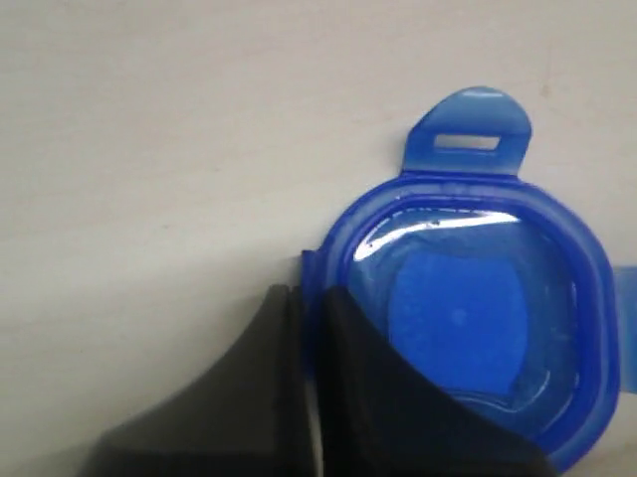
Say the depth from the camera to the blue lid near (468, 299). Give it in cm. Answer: Its depth is about 13.2 cm.
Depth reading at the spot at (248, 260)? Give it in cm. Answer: I'd say 13.9 cm.
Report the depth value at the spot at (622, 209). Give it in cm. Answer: Estimated at 14.5 cm.
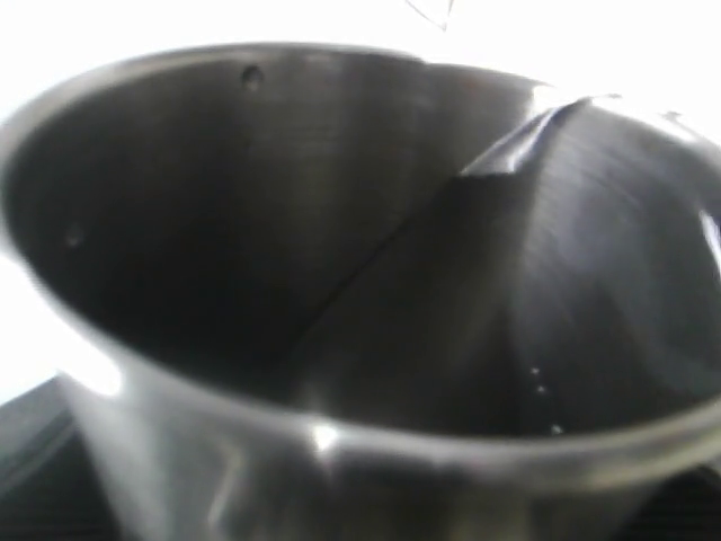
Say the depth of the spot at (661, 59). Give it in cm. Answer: Its depth is about 39.0 cm.
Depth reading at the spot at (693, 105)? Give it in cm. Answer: I'd say 34.8 cm.
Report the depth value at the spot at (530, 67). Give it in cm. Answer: Estimated at 53.3 cm.
